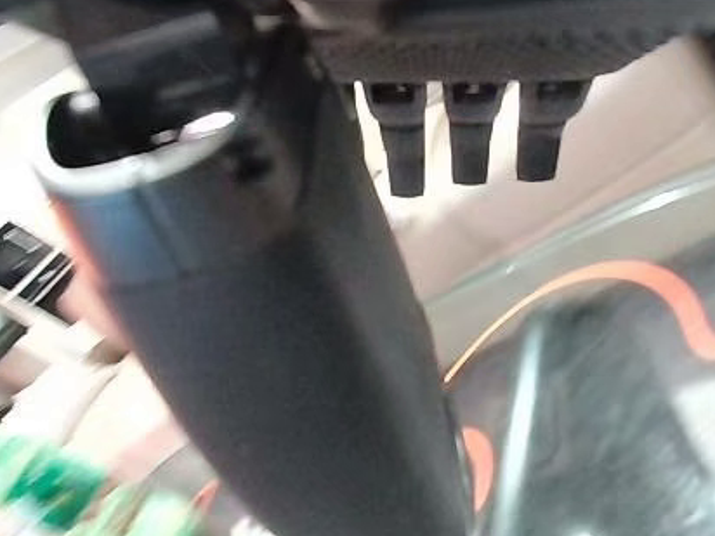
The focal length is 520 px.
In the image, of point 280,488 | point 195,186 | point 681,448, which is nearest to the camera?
point 195,186

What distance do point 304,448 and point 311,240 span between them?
3.0 centimetres

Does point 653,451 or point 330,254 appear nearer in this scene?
point 330,254

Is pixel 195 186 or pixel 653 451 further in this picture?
pixel 653 451

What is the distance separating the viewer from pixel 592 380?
25.7cm

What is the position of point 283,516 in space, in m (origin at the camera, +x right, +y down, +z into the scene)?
(-0.010, 0.034, 0.078)

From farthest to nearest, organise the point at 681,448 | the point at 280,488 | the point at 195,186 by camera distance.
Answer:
1. the point at 681,448
2. the point at 280,488
3. the point at 195,186

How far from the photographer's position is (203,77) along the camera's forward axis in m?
0.053

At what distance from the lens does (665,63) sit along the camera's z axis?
44.1 centimetres

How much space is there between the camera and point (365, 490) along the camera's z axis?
7.8 centimetres

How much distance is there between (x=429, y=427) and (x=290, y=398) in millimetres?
25

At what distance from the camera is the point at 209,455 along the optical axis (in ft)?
0.236

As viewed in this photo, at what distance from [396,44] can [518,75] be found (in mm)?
22

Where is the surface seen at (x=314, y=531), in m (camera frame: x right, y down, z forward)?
(-0.006, 0.038, 0.081)

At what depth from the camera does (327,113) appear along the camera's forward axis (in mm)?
60

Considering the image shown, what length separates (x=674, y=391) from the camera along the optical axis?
0.215 m

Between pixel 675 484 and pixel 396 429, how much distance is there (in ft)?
0.578

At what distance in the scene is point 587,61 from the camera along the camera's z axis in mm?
67

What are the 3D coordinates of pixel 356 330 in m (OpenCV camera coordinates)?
(0.000, 0.007, 0.066)

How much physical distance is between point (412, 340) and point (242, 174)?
3.7cm

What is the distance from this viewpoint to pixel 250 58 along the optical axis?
0.052 metres

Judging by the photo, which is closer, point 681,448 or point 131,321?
point 131,321
